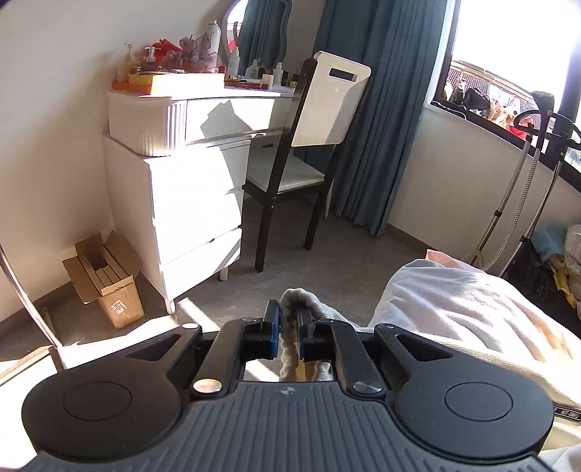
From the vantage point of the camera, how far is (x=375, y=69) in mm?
1166

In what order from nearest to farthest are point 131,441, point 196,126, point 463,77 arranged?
1. point 131,441
2. point 196,126
3. point 463,77

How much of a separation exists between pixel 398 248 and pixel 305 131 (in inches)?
38.17

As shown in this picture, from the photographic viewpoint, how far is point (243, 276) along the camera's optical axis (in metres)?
1.131

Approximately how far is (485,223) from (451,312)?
1286mm

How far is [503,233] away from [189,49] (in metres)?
1.543

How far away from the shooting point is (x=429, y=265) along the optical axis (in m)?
0.377

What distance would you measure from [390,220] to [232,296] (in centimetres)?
104.8

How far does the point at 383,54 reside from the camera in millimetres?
1093

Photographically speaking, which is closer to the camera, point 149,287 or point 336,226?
point 149,287

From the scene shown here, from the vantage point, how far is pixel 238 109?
68.1 centimetres

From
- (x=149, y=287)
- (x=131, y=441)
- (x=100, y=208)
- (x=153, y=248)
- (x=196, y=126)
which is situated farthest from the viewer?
(x=149, y=287)

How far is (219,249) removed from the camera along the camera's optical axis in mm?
931

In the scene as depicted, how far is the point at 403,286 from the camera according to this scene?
35.0 cm

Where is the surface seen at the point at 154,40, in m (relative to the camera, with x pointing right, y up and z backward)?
(-0.449, 0.684, -0.642)

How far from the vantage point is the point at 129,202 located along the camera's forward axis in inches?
27.71

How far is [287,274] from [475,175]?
1.099 m

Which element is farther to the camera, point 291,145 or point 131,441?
point 291,145

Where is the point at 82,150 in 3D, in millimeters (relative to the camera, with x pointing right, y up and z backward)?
(-665, 300, -660)

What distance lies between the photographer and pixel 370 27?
42.39 inches

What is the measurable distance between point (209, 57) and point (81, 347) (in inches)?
40.57

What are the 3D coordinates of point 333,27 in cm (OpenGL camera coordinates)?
(26.1, 121.8, -116.1)

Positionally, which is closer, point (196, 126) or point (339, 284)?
point (196, 126)
